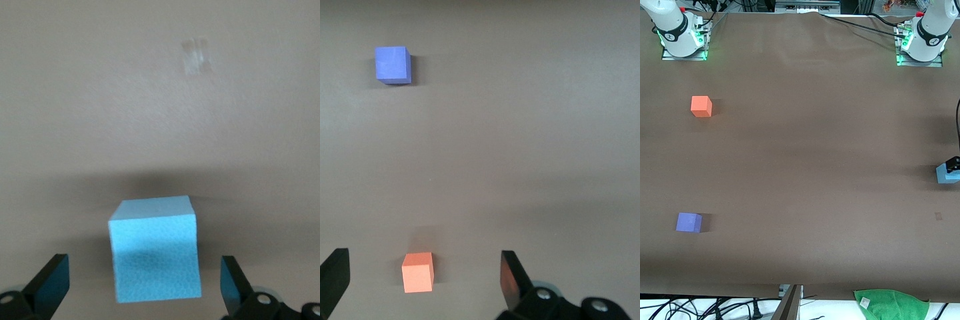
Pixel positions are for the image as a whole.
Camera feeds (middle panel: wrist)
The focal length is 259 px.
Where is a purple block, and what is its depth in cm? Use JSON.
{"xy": [393, 65], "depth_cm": 49.4}
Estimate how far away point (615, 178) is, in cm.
57.5
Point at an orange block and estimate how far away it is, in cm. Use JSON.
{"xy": [417, 272], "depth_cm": 55.1}
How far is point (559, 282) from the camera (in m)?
0.612
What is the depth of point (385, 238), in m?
0.607
